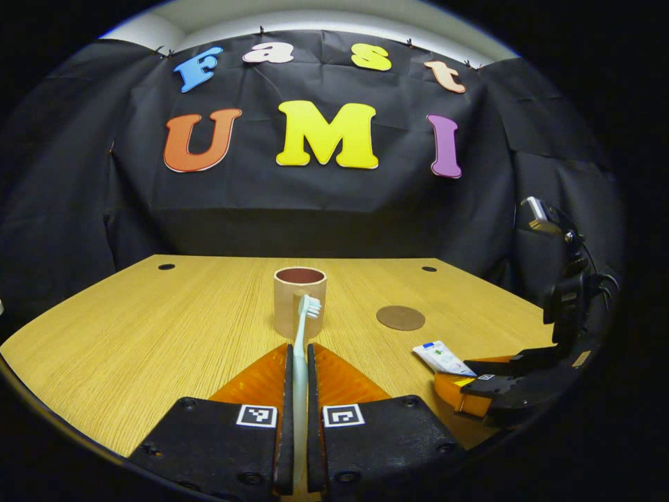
Is the wooden table at <137, 335> in excess of 16 in from the lens? Answer in JSON.

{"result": false}

how far away is the round brown coaster at <400, 318> from the camera in this shot
Use inches. Answer in JSON.

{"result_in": 14.4}

How far does point <395, 392> lie from the point of view of this shot in inches? Answer in JSON.

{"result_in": 7.7}

Say the depth of point <385, 352>. Use inches. Answer in JSON.

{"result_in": 10.7}

